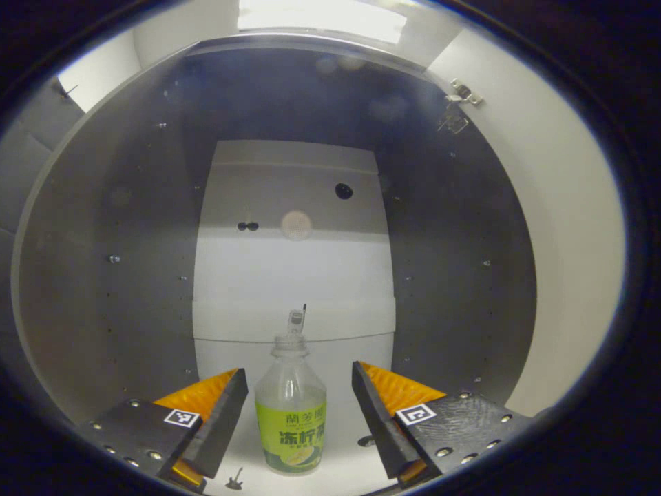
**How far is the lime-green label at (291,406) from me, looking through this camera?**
approx. 13.5cm

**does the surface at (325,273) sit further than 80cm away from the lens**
nope

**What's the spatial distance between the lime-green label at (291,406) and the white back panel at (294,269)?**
approx. 28.7cm

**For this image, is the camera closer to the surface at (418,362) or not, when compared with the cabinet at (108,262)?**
nope

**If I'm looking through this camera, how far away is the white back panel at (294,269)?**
approx. 39.9cm

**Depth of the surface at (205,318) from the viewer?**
approx. 32.8cm

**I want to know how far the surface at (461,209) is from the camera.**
approx. 25.9cm

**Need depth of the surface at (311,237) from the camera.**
approx. 42.4cm

